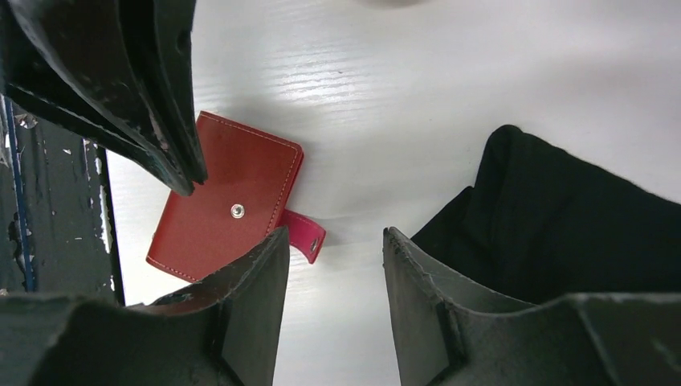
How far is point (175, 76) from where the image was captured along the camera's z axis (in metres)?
0.129

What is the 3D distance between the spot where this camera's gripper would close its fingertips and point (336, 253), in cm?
8.7

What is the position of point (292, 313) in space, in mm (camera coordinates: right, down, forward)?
(-31, 80, 235)

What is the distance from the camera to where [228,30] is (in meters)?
0.239

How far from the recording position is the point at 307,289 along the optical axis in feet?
0.769

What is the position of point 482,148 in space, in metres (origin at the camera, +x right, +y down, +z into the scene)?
(0.094, -0.030, 0.228)

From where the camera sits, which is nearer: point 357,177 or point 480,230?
point 480,230

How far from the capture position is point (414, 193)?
23.0cm

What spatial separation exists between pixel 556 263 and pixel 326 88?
0.177m

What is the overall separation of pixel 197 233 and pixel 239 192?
37 mm

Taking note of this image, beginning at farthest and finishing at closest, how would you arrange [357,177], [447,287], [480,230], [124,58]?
[357,177]
[480,230]
[124,58]
[447,287]

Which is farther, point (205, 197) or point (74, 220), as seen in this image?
point (74, 220)

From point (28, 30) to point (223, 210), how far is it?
0.148m

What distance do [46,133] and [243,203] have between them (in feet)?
0.522

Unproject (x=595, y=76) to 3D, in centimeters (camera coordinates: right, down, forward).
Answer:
(16.7, -7.6, 22.3)

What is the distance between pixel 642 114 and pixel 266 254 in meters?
0.255

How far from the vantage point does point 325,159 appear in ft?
0.768

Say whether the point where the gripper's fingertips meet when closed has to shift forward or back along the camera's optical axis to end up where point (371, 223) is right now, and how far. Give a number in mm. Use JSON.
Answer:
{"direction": "forward", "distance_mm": 82}

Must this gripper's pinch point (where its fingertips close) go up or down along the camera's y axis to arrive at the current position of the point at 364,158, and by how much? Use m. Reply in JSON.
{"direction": "up", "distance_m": 0.041}

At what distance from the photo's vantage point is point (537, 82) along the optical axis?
22.6 centimetres

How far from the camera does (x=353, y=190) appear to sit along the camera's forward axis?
0.764ft

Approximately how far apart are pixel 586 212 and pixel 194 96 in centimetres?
26.1

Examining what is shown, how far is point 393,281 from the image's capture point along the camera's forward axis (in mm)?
123

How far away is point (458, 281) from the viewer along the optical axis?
0.087 meters

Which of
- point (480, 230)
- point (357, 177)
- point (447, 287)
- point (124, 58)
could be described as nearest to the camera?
point (447, 287)

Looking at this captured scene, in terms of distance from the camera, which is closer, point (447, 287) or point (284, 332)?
point (447, 287)

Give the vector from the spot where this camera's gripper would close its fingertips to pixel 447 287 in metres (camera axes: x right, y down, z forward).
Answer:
(0.028, 0.005, -0.067)
